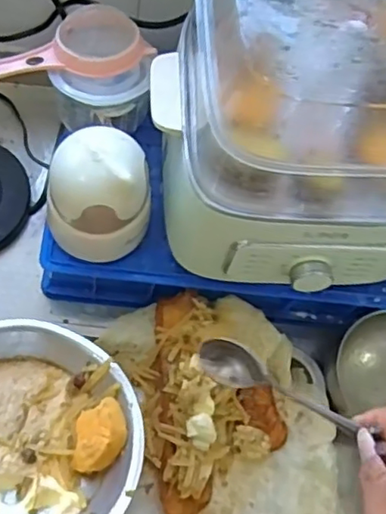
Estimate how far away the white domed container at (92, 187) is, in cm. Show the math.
Edges: (98, 126), (98, 263)
Actual size: about 12.1 cm
Apparent size = 263 - 126 = 137 px
Focal length: about 600 px
Distance from the camera = focal length * actual size / apparent size = 600 * 12.1 / 137 = 53.0 cm
